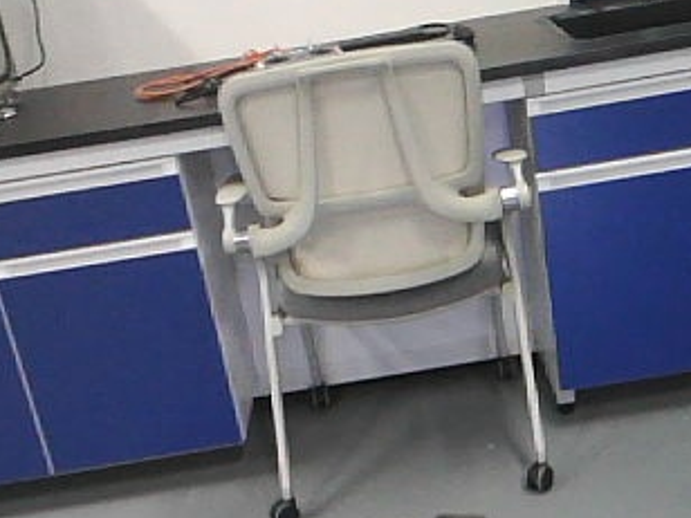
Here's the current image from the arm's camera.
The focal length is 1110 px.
Depth to point <600, 187>, please. Use a full sentence.
=> The distance between the lens and point <600, 187> is 2.08 metres.
Could you check which is nearer to the camera, point <234, 276> or point <321, 176>? Use a full sentence.
=> For point <234, 276> versus point <321, 176>, closer to the camera is point <321, 176>.
Need depth of point <395, 303> from the camera. Use a full sentence.
=> Point <395, 303> has a depth from the camera of 1.97 metres.
Looking at this photo, what's the depth of point <602, 442>? Use a full sentence.
=> In this image, the depth of point <602, 442> is roughly 2.13 metres.
